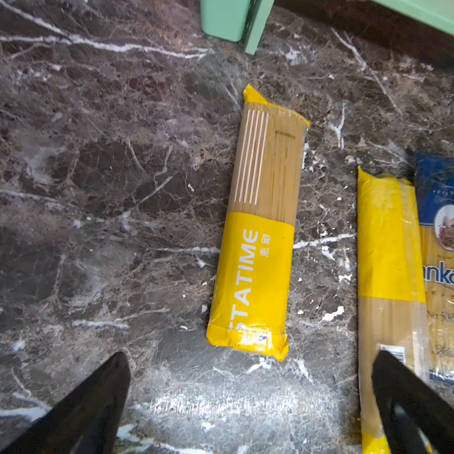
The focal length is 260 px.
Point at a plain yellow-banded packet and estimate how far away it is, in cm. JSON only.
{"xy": [247, 324], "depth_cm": 24.0}
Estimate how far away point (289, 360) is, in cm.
27.5
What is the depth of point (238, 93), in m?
0.33
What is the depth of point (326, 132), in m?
0.35
